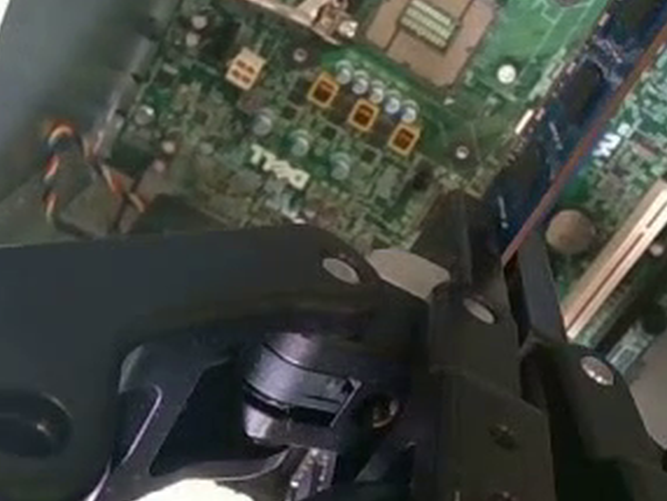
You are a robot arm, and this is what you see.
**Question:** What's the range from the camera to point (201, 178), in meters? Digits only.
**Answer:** 0.398

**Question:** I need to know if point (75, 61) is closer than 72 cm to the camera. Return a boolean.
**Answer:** true

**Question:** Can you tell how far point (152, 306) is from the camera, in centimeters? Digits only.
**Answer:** 9.3

